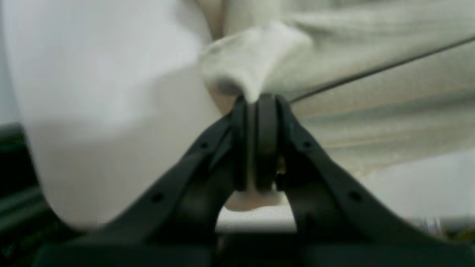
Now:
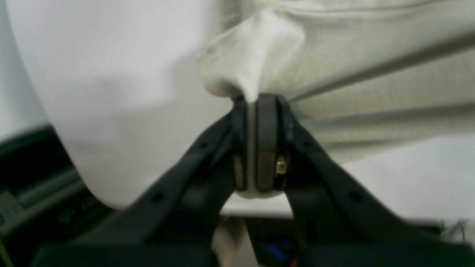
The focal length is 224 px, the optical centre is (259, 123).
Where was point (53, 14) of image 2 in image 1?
[68, 12]
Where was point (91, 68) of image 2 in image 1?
[96, 68]
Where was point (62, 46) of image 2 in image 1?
[68, 43]
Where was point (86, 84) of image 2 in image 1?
[84, 84]
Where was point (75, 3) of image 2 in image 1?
[97, 4]
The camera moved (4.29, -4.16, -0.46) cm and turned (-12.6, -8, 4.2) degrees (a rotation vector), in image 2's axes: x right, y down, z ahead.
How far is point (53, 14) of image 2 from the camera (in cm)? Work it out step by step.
Match in image 1: (68, 12)
Lens distortion: small
Without the rotation = (68, 12) rotated by (12.6, 8, -4.2) degrees = (87, -26)
Shift in y = -26 - 14 = -40 px
Pixels from centre = -26 - 123 = -149 px
Depth = (focal length * move down - pixels from centre * move ahead) / shift = (224 * (-4.16) - (-149) * (-0.46)) / (-40) = (-931.84 - 68.54) / (-40) = -1000.38 / (-40) = 25.0 cm
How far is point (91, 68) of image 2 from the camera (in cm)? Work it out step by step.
Match in image 1: (96, 68)
Lens distortion: small
Without the rotation = (96, 68) rotated by (12.6, 8, -4.2) degrees = (125, 31)
Shift in y = 31 - 68 = -37 px
Pixels from centre = 31 - 123 = -92 px
Depth = (focal length * move down - pixels from centre * move ahead) / shift = (224 * (-4.16) - (-92) * (-0.46)) / (-37) = (-931.84 - 42.32) / (-37) = -974.16 / (-37) = 26.3 cm
